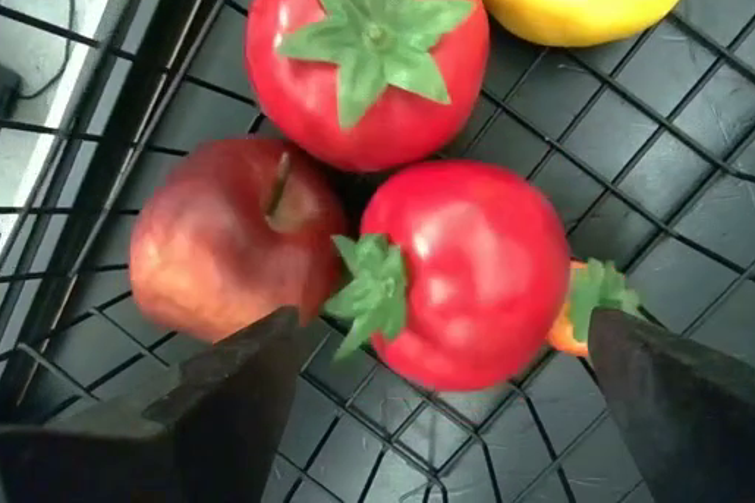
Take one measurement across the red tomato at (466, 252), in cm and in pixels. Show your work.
True span ≈ 6.5 cm
Opposite edges: (459, 161), (477, 389)
Apparent span = √((477 - 459)² + (389 - 161)²) = 229 px
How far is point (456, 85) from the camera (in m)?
0.127
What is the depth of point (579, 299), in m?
0.153
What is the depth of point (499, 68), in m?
0.174
